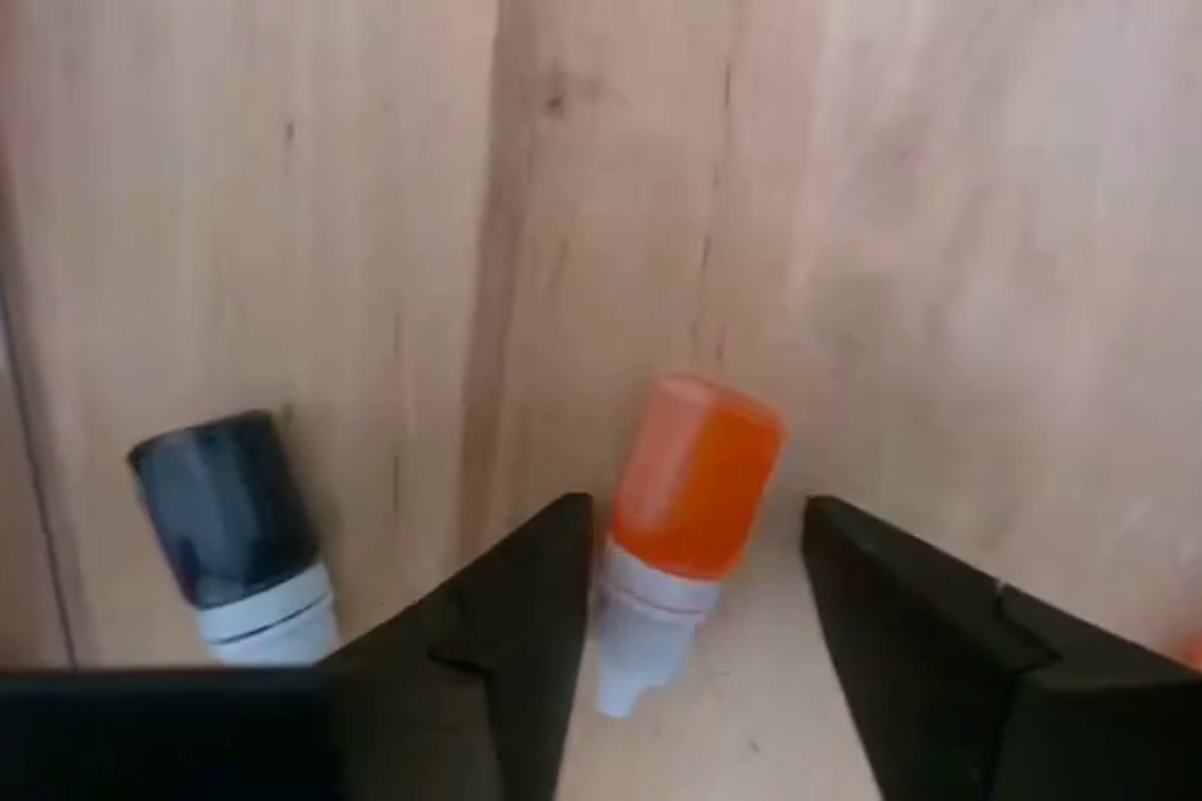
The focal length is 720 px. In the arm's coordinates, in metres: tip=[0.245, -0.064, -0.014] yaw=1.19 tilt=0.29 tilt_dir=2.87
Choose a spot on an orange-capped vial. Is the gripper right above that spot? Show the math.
Orange-capped vial: at (700, 468)
Spot straight below the gripper: (704, 532)
Error right in the picture ~ -0.001 m
Error up in the picture ~ 0.011 m
Picture right, in the arm's axes = (cos(yaw), sin(yaw)) = (cos(1.19), sin(1.19)) = (0.372, 0.928)
Picture up, in the arm's axes = (-sin(yaw), cos(yaw)) = (-0.928, 0.372)
Move = error right * picture right + error up * picture up = -0.001 * (0.372, 0.928) + 0.011 * (-0.928, 0.372) = (-0.011, 0.003) m
New position = tip + move = (0.245, -0.064) + (-0.011, 0.003) = (0.234, -0.061) m
Distance to move = sqrt((-0.011)**2 + 0.003**2) = 0.011 m
Lined up (within 0.02 m)? 0.011 < 0.02, so yes
